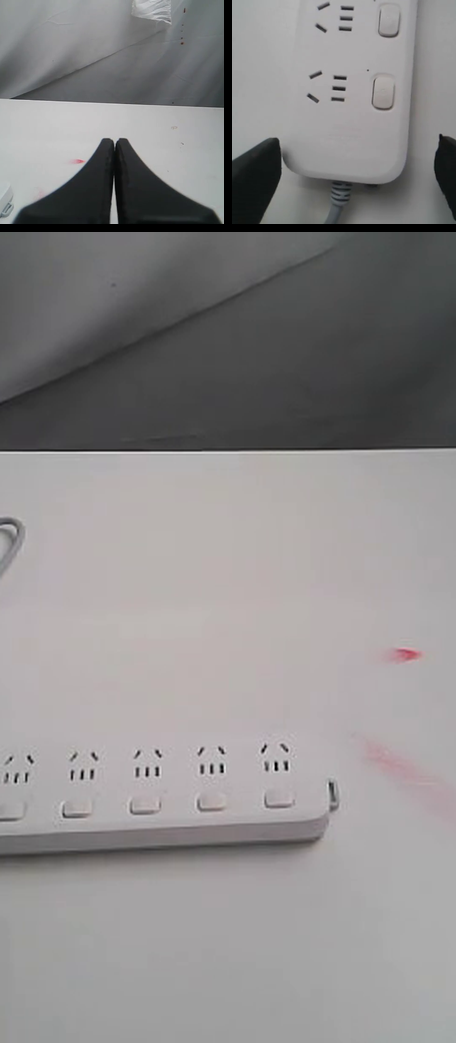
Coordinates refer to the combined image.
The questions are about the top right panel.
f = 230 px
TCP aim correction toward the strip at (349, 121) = 6 mm left, 17 mm up.
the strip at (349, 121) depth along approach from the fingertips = 13 mm.
